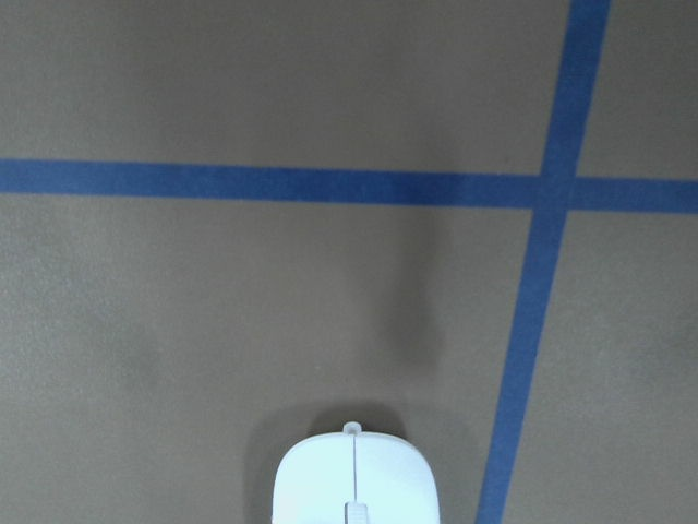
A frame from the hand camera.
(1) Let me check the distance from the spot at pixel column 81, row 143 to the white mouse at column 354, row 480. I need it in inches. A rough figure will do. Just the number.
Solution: 5
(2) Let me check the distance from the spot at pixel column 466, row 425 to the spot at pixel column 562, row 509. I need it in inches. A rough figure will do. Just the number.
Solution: 2
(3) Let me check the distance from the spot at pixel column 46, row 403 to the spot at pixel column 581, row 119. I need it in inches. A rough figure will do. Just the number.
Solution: 8
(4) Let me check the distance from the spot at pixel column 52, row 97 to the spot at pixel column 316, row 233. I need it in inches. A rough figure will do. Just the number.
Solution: 3
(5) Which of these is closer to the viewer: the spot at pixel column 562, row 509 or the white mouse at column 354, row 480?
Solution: white mouse at column 354, row 480
